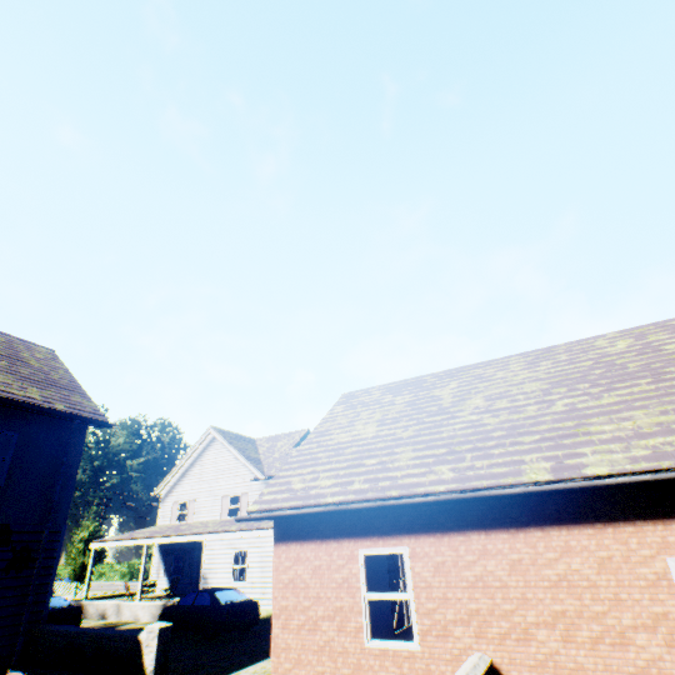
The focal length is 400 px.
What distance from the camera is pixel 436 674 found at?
640 cm

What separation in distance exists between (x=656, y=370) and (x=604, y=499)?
413 cm

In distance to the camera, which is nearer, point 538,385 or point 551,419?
point 551,419

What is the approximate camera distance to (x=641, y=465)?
20.1 feet

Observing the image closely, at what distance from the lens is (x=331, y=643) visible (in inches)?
289

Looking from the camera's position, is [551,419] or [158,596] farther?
[158,596]

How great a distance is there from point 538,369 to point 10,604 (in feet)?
52.7

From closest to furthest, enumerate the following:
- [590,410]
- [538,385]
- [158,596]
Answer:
[590,410], [538,385], [158,596]

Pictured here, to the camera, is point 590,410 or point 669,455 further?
point 590,410

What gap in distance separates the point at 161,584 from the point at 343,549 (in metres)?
27.1

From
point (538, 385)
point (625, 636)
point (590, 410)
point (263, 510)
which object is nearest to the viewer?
point (625, 636)

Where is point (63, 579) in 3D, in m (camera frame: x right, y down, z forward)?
(-39.03, 34.66, 55.23)

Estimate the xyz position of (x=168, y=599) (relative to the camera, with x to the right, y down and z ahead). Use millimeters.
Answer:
(-10311, 16053, 23652)

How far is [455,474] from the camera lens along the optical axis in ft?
25.0

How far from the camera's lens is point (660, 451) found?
6289mm

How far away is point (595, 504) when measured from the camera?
635cm

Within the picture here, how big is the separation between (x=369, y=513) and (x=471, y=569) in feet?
6.92

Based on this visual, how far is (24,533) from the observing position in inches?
453

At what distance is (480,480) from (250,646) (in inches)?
454

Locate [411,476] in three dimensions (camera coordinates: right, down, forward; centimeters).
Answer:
(151, 287, 805)

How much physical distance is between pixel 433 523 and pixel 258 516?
12.5ft

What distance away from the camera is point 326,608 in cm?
763

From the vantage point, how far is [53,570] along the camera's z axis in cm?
1187
